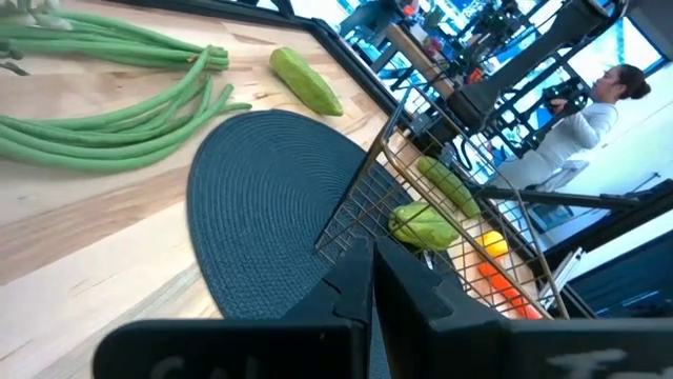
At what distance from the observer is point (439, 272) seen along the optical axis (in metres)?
0.458

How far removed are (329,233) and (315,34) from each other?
564mm

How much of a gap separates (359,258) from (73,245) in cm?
18.9

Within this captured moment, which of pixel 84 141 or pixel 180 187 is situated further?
pixel 180 187

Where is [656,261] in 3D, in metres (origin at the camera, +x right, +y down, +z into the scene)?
(2.314, 0.500, 2.462)

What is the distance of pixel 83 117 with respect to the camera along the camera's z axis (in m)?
0.234

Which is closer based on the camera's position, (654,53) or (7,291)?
(7,291)

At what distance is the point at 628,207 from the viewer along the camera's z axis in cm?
64.6

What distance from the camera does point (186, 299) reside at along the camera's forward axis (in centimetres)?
21.5

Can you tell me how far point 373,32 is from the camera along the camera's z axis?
3433 mm

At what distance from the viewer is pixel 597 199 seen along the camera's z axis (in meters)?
0.664

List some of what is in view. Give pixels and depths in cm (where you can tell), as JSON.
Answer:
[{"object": "person", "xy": [604, 105]}, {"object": "basket", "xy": [442, 180], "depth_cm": 66.1}]

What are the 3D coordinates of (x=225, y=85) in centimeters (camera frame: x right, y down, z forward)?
(-13.0, -12.2, 38.7)

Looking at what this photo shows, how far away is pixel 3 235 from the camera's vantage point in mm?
174

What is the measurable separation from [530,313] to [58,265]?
620 mm

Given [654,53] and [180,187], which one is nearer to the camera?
[180,187]

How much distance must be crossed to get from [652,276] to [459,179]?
2.751 metres

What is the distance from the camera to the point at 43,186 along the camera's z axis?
7.88 inches
